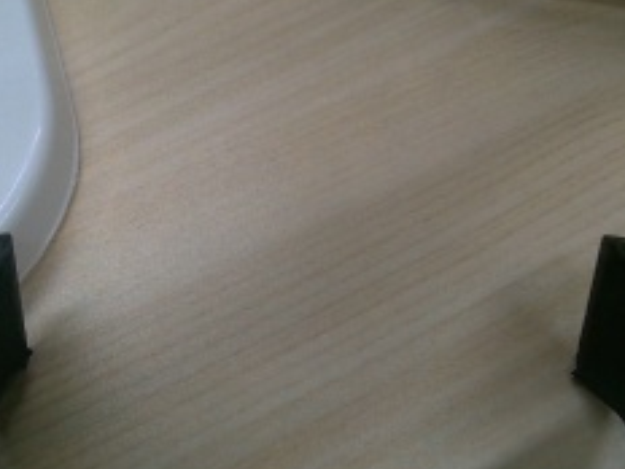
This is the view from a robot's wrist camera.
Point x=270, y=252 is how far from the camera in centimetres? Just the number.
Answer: 10.6
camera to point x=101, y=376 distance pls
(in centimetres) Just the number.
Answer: 9.3
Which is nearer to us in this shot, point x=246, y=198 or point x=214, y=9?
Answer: point x=246, y=198
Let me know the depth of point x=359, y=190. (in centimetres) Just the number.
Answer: 11.3
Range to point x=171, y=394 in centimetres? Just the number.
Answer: 9.3
